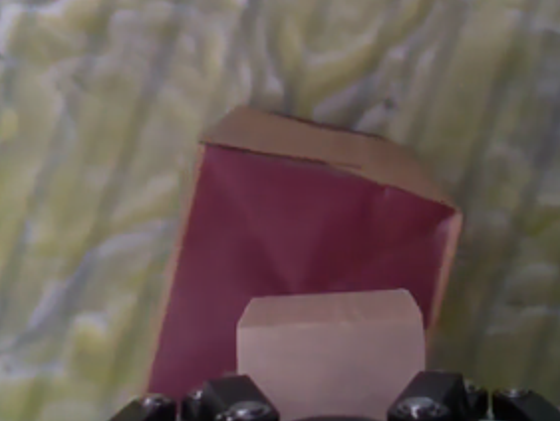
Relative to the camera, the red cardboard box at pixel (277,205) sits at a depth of 31.6 cm.
